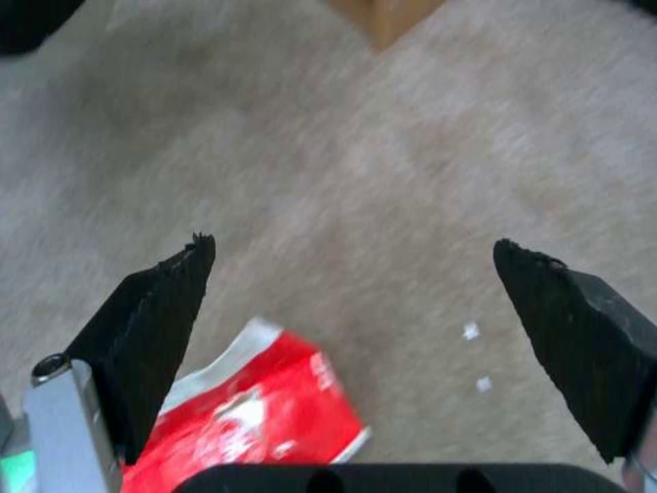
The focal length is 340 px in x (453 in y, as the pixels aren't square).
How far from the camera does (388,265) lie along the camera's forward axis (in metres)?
0.306

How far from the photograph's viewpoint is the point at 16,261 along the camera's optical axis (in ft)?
1.016

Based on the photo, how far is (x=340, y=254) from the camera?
0.311m

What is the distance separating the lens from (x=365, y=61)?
428 mm

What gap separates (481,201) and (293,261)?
0.634 ft

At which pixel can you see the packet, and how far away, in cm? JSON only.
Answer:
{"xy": [252, 418], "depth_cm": 22.0}

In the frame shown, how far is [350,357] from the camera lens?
271mm

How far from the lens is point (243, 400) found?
0.223 m

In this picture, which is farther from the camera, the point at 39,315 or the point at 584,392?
the point at 39,315

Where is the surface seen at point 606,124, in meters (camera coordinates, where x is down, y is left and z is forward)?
(-0.105, -0.317, 0.380)

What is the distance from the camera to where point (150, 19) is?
46.6cm

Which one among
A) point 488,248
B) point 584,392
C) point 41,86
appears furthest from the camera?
point 41,86

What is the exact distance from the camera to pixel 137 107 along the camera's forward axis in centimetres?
39.4

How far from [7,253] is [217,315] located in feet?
0.705

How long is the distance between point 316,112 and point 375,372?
0.235 m

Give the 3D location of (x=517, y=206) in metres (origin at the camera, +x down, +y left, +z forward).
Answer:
(-0.031, -0.189, 0.333)

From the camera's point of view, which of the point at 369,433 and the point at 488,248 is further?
the point at 488,248

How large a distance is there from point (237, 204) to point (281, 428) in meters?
0.178
